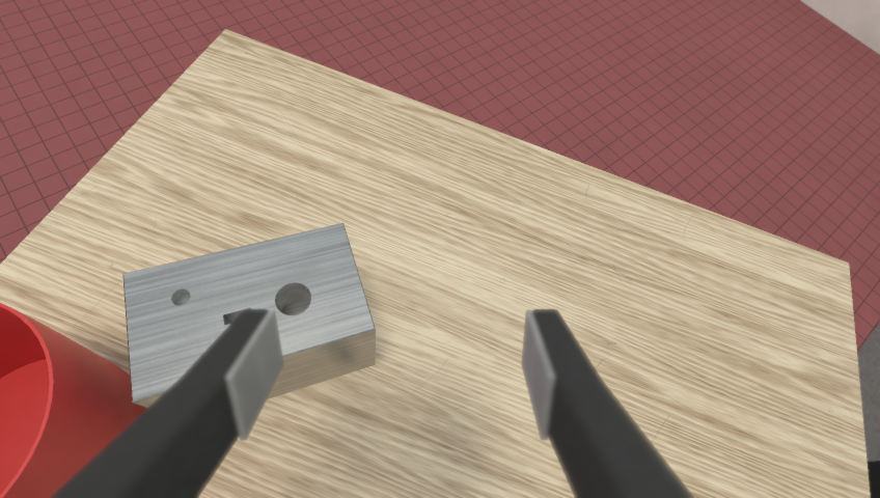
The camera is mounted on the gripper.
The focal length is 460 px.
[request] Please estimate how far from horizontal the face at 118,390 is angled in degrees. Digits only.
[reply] 88
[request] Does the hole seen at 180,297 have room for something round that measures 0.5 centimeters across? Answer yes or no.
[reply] yes
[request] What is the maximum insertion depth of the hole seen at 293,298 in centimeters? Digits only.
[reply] 1.8
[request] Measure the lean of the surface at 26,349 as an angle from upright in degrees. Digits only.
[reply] 3
